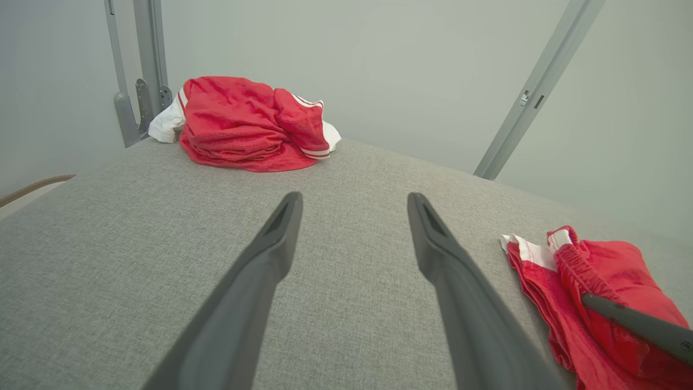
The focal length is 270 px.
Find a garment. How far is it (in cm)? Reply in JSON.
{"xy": [256, 130], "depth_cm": 30.5}
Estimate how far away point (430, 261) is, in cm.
8.1
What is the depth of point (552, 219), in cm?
39.4
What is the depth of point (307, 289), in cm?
21.0
